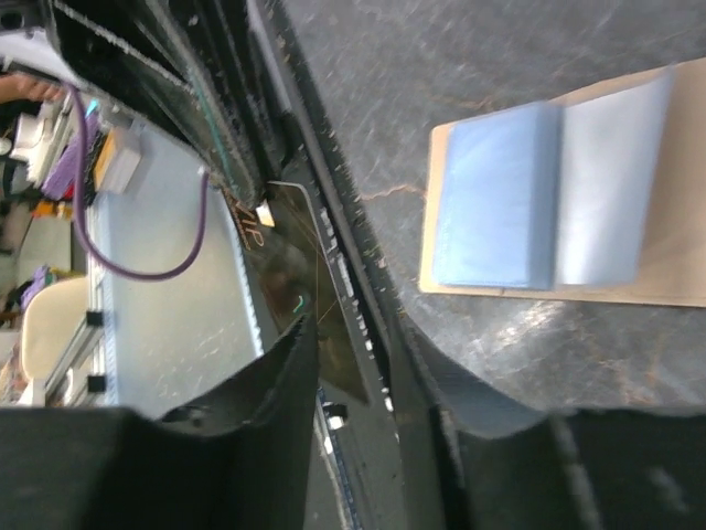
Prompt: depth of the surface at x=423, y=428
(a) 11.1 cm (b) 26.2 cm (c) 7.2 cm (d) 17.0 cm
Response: (c) 7.2 cm

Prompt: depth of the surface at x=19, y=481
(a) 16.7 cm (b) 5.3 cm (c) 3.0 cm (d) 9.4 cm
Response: (c) 3.0 cm

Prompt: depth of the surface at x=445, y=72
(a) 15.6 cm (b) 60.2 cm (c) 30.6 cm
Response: (c) 30.6 cm

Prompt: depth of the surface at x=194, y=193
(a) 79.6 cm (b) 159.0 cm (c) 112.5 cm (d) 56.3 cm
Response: (d) 56.3 cm

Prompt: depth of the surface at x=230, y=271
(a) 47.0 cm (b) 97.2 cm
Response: (a) 47.0 cm

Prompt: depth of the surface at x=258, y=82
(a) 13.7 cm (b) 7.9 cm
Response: (a) 13.7 cm

